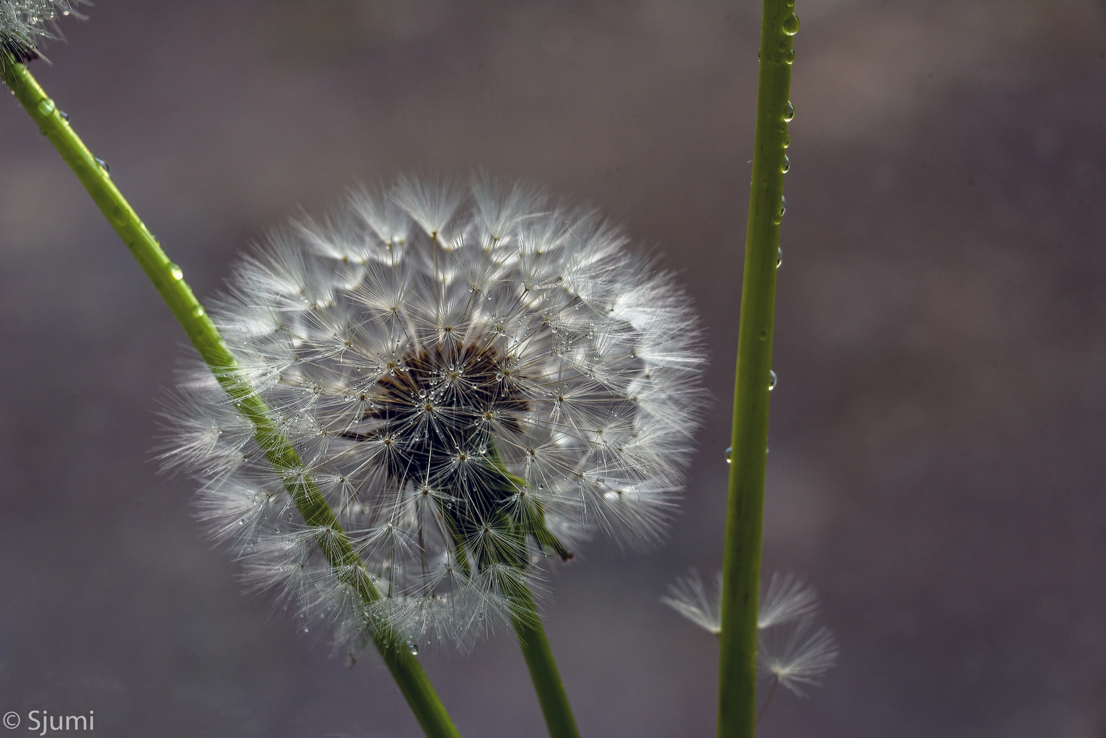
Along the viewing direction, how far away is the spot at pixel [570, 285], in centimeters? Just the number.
7.7
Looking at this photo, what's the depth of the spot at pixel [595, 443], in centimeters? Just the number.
7.5
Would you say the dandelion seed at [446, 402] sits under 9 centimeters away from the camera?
yes
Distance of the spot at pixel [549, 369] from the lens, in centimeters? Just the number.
7.5
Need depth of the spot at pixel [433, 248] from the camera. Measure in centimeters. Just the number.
8.2
